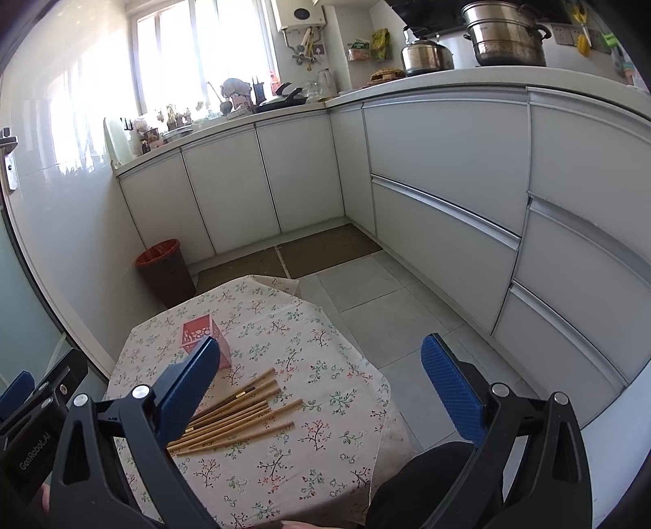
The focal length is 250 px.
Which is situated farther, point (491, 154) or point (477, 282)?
point (477, 282)

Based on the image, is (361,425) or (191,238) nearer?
(361,425)

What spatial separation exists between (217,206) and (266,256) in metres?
0.398

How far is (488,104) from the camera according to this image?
356mm

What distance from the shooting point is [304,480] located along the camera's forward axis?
271mm

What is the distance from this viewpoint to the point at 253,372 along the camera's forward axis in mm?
461

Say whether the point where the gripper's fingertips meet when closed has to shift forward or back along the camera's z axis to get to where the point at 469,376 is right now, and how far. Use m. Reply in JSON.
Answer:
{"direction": "back", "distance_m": 0.056}

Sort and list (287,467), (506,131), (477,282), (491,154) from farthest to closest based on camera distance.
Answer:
1. (477,282)
2. (491,154)
3. (506,131)
4. (287,467)

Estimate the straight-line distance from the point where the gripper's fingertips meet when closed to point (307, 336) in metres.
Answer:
0.412

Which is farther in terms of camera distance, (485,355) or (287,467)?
(485,355)

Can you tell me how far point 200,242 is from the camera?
4.245 feet

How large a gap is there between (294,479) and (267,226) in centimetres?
127.3

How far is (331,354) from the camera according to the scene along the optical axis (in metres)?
0.475

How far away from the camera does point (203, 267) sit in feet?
4.545

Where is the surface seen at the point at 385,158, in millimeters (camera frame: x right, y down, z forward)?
(241, -414, 857)

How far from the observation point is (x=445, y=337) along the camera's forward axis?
0.741m

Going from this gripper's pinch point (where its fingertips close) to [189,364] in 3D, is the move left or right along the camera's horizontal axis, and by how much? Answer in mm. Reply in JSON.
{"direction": "left", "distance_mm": 52}

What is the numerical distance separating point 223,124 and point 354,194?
30.57 inches

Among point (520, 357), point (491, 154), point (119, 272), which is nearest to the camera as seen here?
point (491, 154)

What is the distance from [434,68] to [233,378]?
119.6cm

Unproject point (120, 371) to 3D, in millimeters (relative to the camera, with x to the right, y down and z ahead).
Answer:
(-557, 283, 483)

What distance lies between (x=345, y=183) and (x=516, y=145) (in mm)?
1041

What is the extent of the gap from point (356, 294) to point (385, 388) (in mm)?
625

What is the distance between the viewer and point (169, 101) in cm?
128.6

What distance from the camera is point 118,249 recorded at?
0.882 metres

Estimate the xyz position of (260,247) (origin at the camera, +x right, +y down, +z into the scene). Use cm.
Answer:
(-36.4, -13.0, 145.7)

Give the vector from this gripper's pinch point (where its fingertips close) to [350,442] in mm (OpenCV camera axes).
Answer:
(43, 229, 187)
